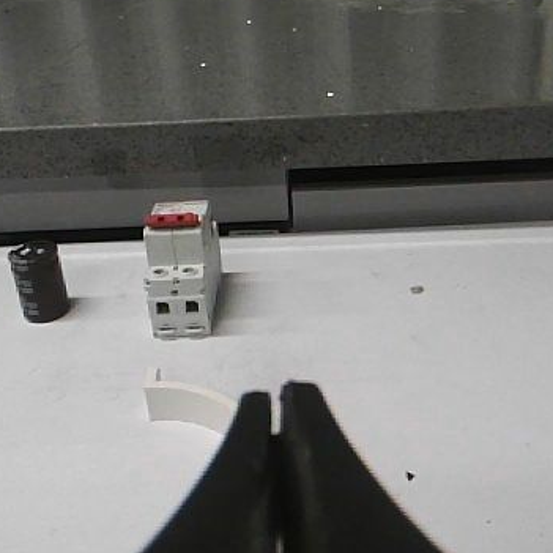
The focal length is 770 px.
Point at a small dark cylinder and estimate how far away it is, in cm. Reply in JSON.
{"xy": [37, 270], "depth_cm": 48.1}
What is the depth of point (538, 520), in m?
0.333
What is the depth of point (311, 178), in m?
0.576
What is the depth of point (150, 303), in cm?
46.5
